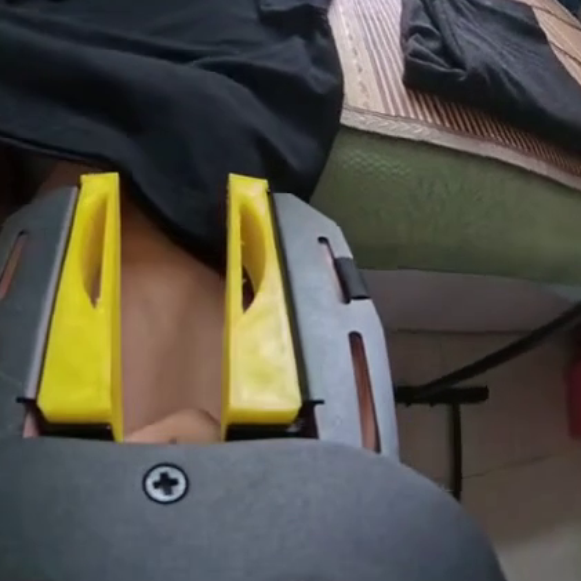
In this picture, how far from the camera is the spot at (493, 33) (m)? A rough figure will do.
0.52 m or so.
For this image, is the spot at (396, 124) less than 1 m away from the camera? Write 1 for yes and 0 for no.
1
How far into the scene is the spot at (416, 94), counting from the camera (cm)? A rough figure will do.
I'd say 44 cm.
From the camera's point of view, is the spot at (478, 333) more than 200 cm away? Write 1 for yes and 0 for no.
0
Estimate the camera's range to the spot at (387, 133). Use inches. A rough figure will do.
About 16 in from the camera.
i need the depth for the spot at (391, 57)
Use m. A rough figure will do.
It's 0.47 m away.
